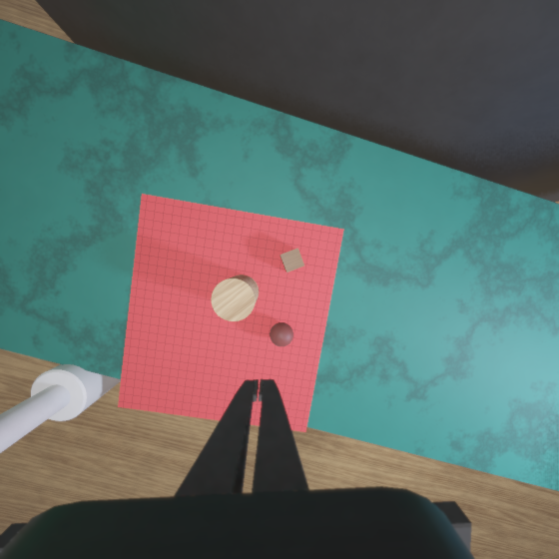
I want the one farther from the camera, the ball at pixel (281,334) or the cylinder at pixel (235,297).
=> The ball
I want the one farther from the camera, the cube at pixel (291,260) or point (368,113).
=> Point (368,113)
I want the one farther from the camera, point (520,488) or point (242,115).
=> Point (520,488)
I want the one farther from the camera, point (65,265) or point (107,30).
=> Point (107,30)
I want the one farther from the camera, point (90,350) or point (409,458).
=> Point (409,458)
How much is the distance from point (242,115) to the ball at pixel (281,334)? A rough figure will do.
=> 356 millimeters
